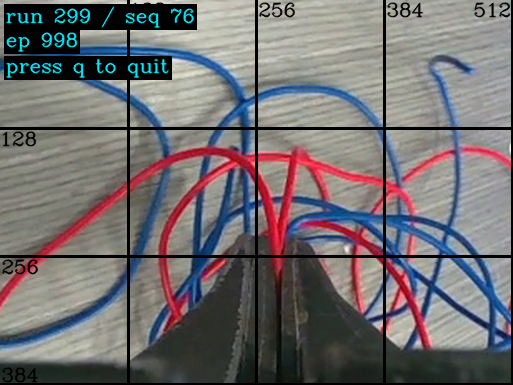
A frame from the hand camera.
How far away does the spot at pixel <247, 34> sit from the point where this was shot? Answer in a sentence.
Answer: The spot at pixel <247, 34> sits 16 centimetres from the camera.
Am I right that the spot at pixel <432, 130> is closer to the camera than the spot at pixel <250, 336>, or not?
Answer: no
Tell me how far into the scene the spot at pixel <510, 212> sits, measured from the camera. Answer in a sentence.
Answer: The spot at pixel <510, 212> appears at a camera distance of 25 centimetres.
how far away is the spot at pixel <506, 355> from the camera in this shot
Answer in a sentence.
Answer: The distance between the lens and the spot at pixel <506, 355> is 3 centimetres.
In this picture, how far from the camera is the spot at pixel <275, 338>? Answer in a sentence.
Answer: The camera sees the spot at pixel <275, 338> at a depth of 9 centimetres.
